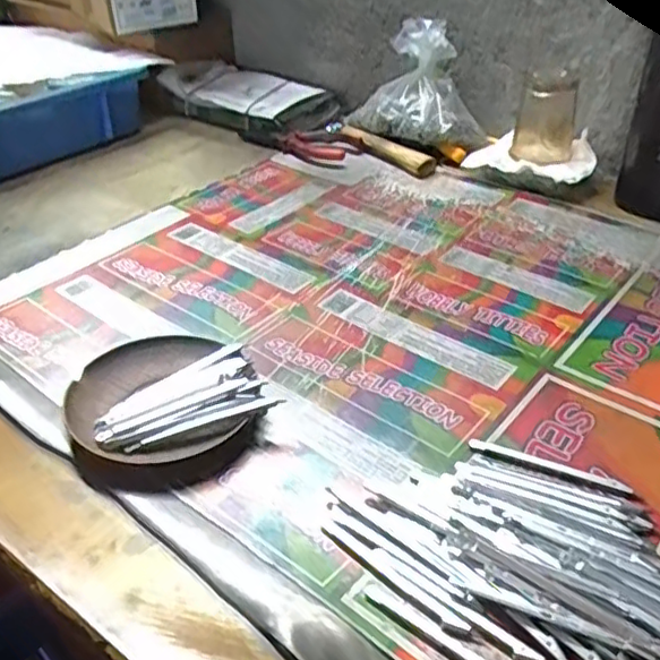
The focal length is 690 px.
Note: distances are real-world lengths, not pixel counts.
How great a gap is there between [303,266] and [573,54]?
13.44 inches

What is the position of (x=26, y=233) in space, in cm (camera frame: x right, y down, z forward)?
(-27.1, -8.6, 61.8)

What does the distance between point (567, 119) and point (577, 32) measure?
0.08 m

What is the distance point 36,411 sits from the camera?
1.416 feet

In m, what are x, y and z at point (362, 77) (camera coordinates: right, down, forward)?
(0.039, -0.296, 0.813)

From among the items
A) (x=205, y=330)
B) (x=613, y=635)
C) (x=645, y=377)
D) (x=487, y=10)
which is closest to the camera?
(x=613, y=635)

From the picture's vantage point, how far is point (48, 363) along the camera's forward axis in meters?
0.48

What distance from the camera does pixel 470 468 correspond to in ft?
1.27

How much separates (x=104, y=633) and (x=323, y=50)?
28.30 inches

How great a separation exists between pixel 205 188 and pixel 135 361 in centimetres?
28.6

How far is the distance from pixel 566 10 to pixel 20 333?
55.7 centimetres

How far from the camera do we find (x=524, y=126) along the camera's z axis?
676mm

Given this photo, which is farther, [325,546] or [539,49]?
[539,49]

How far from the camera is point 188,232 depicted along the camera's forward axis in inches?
24.18

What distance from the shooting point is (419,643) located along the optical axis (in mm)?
312

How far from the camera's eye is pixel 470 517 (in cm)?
35.5

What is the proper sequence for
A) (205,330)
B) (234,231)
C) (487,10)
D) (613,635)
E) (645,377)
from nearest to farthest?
(613,635) < (645,377) < (205,330) < (234,231) < (487,10)

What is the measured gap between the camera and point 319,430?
42.0 cm

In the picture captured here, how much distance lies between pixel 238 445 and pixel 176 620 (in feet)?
0.36

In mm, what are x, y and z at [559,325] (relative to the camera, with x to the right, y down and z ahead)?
(167, -3, 502)

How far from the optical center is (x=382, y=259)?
0.58m

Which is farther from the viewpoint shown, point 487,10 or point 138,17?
point 138,17

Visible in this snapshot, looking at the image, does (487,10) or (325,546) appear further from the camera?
(487,10)
